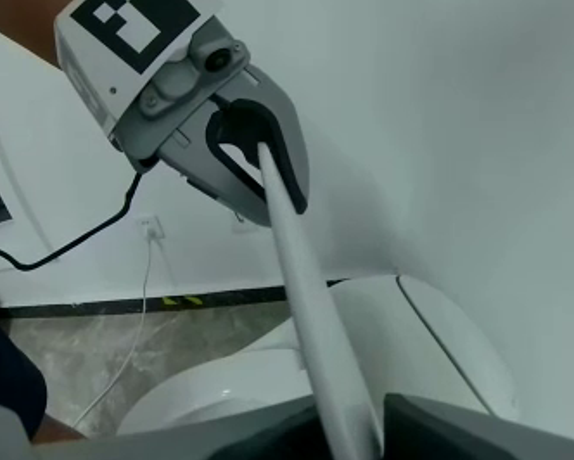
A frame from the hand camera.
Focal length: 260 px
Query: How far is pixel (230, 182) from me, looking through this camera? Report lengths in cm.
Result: 18.8 cm
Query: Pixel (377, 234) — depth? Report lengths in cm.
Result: 96.5 cm
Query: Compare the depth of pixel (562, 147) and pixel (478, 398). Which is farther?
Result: Pixel (562, 147)
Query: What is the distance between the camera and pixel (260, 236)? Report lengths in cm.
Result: 97.9 cm
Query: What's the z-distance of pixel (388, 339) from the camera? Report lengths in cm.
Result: 31.2 cm
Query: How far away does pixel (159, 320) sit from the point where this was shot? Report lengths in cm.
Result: 111.5 cm
